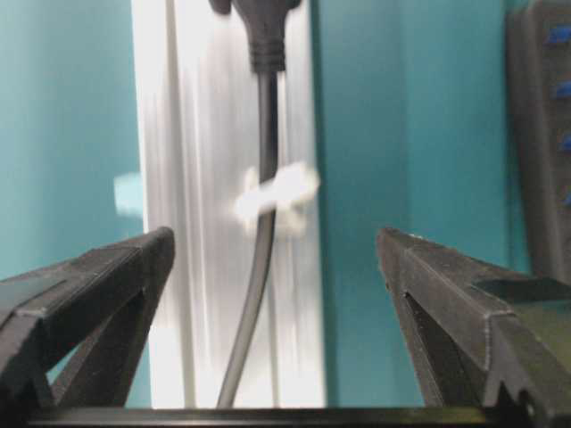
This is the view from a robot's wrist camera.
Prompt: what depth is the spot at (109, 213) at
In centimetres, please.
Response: 22.4

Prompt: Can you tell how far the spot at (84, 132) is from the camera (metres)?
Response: 0.222

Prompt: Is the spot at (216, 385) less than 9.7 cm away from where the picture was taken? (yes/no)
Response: no

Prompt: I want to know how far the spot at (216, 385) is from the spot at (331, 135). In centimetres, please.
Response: 10.9

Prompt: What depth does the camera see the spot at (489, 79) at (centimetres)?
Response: 24.6

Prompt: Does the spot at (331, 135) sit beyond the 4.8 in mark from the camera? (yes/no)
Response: yes

